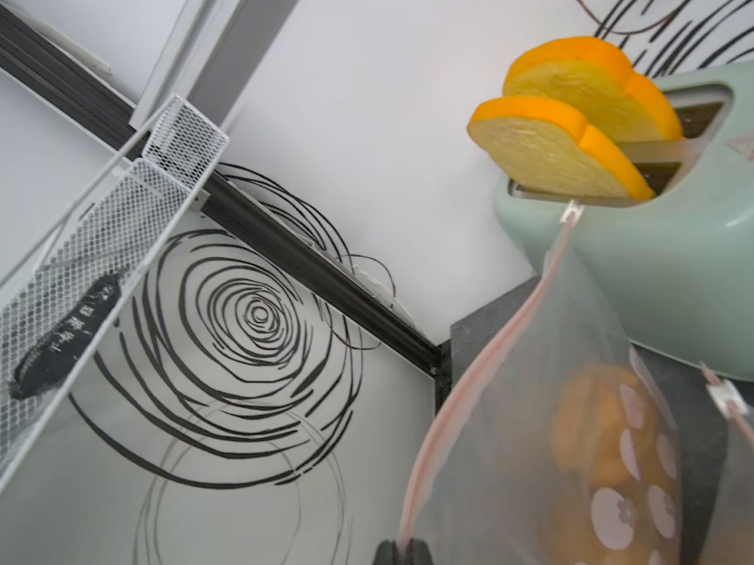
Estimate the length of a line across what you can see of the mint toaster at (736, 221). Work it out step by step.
True size ≈ 18.6 cm
Endpoints: (733, 64), (740, 378)
Apparent size = sqrt((740 - 733)^2 + (378 - 64)^2) = 314 px
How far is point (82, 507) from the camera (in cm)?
26.3
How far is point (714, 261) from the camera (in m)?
0.21
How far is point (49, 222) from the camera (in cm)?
31.4
